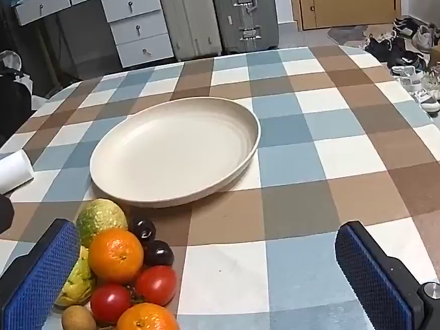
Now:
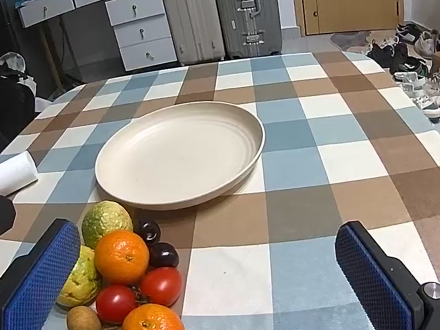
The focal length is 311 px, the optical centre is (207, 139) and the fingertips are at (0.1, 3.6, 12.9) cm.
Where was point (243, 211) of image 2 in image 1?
[239, 208]
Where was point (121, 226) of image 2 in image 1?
[115, 225]
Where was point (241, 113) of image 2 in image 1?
[237, 108]
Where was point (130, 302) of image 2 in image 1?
[124, 302]
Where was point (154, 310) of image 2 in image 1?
[149, 309]
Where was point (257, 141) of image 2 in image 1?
[253, 136]
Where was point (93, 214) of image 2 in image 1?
[86, 212]
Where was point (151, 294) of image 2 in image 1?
[145, 293]
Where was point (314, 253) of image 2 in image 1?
[310, 250]
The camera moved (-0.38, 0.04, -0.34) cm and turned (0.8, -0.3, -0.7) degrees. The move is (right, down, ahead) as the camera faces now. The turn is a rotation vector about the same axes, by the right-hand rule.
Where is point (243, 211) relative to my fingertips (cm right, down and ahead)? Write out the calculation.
Match in image 1: (239, 208)
Lens distortion: small
Without the rotation = (239, 208) rotated by (-0.8, 0.3, 0.7) degrees = (240, 213)
Shift in x = 240 − 243 = -3 px, too small to triangulate
Estimated depth ≈ 27.8 cm
Right of the camera ≈ 3.3 cm
Down from the camera ≈ 6.6 cm
Offset = (right, down, depth) − fingertips = (3.3, 6.6, 27.8) − (0.1, 3.6, 12.9) = (3.2, 3.0, 14.9) cm
Between the fingers? no
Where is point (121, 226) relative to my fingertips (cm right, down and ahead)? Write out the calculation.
Match in image 1: (115, 225)
Lens distortion: small
Without the rotation = (115, 225) rotated by (-0.8, 0.3, 0.7) degrees = (115, 228)
Shift in x = 115 − 121 = -6 px, too small to triangulate
Estimated depth ≈ 24.0 cm
Right of the camera ≈ -7.0 cm
Down from the camera ≈ 7.2 cm
Offset = (right, down, depth) − fingertips = (-7.0, 7.2, 24.0) − (0.1, 3.6, 12.9) = (-7.1, 3.6, 11.1) cm
Between the fingers? no
